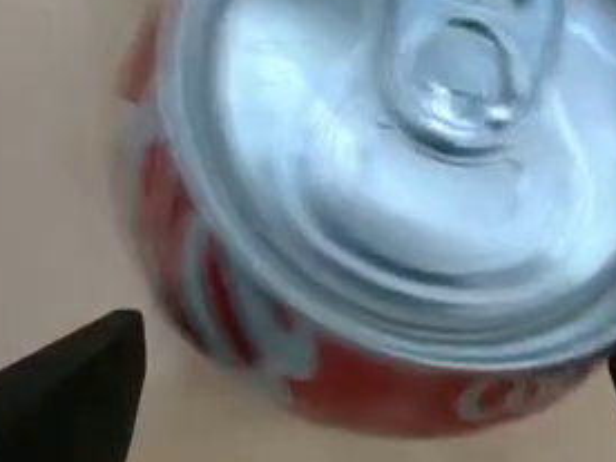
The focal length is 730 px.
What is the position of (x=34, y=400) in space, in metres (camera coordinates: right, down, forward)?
(-0.028, 0.017, 0.076)

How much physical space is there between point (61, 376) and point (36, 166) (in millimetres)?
113

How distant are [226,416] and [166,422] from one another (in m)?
0.014

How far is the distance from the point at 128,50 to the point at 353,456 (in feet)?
0.392

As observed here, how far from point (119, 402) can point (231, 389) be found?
0.267ft

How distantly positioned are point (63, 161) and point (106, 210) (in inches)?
0.66

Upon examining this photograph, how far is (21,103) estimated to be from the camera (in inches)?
7.30

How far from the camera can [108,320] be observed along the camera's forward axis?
0.333 feet

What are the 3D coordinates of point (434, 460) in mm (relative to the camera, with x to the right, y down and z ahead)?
(31, 56, 180)

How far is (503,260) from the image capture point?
0.087 m

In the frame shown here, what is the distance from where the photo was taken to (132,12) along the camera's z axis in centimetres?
19.6

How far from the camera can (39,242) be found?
178 millimetres

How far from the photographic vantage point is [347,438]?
7.00 inches

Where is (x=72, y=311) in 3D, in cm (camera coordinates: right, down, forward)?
(-5.6, 1.9, 17.5)

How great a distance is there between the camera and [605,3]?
0.096 metres

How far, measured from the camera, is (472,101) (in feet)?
0.290

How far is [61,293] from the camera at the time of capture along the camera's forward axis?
176mm
